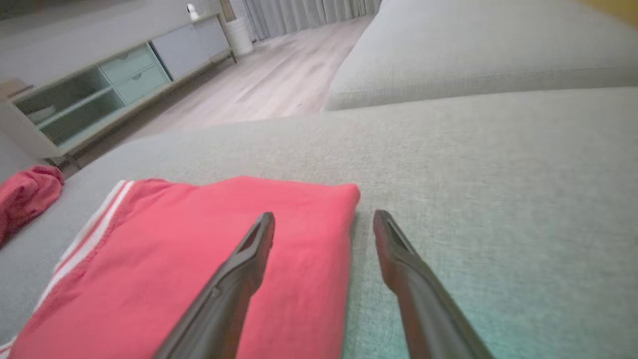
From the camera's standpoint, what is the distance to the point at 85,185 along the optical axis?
35.4cm

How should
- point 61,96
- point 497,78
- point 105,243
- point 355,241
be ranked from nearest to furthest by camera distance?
point 355,241, point 105,243, point 497,78, point 61,96

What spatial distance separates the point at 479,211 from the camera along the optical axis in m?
0.143

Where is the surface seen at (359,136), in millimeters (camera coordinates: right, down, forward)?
(39, -62, 241)

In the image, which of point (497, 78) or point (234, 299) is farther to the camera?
point (497, 78)

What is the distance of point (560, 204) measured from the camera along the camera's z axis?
0.133m

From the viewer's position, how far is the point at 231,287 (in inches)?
2.86

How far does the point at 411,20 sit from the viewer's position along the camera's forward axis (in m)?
0.605

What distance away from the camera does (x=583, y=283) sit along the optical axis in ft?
0.341

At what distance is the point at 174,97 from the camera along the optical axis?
2.262 m

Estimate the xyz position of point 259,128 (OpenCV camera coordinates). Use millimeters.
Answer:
(-81, -96, 331)

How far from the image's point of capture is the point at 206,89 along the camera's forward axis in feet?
7.168

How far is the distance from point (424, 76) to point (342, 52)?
1768 mm

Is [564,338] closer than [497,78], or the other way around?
[564,338]

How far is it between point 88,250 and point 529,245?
0.290 m

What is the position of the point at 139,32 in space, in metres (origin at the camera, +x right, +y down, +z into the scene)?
(-1.552, -1.444, 2.034)

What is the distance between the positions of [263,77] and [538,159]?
2.164m

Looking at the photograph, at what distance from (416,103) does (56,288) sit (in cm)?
36.1

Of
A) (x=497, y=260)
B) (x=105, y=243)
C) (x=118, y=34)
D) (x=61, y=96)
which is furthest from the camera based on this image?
(x=118, y=34)

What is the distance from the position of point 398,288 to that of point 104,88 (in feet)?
7.468

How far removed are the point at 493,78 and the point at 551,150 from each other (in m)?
0.277

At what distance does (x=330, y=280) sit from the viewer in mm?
116

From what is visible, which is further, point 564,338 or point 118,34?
point 118,34
